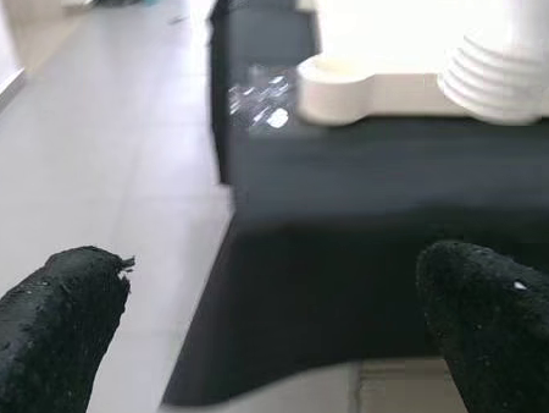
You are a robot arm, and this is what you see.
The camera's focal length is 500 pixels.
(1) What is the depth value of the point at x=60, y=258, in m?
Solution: roughly 0.087 m
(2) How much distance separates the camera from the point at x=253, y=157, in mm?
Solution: roughly 344 mm
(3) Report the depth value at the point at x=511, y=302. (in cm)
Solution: roughly 7.7 cm
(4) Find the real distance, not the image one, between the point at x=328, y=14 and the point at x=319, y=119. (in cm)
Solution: roughly 22.8 cm
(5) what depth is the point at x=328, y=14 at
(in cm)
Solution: roughly 54.9 cm
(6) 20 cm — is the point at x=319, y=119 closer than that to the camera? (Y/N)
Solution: N
